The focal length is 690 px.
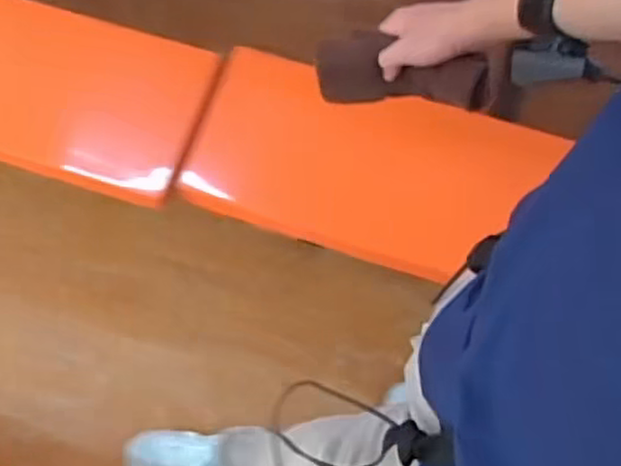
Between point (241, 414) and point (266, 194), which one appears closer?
point (266, 194)

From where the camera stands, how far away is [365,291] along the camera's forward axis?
1.593 metres

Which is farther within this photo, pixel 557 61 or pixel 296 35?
pixel 296 35

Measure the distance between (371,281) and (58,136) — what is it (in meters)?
0.778

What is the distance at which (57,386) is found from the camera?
1431 mm

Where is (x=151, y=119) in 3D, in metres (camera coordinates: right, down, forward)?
(-0.277, -0.199, 1.180)

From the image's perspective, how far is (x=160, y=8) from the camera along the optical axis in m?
1.823

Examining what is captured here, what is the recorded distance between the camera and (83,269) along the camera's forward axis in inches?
60.29

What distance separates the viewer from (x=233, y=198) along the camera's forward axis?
3.857 ft

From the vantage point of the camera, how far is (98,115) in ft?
3.850

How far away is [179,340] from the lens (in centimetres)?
148.8

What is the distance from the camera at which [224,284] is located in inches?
61.02

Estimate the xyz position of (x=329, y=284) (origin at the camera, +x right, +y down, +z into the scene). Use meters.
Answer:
(0.042, 0.117, 1.592)

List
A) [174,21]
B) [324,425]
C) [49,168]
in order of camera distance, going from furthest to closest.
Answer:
[174,21] → [49,168] → [324,425]

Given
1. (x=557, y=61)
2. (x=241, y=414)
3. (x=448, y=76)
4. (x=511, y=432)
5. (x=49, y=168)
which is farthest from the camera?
(x=241, y=414)

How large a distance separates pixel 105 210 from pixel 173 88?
511 millimetres

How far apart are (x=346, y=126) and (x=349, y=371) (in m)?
0.575

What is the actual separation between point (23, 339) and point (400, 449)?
1.129m

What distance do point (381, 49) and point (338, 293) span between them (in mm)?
902

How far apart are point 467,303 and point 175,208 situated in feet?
3.592

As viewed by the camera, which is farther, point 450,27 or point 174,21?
point 174,21

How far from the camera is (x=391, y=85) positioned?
768mm

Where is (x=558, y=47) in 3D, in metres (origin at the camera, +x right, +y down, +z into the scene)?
(0.213, -0.161, 0.618)
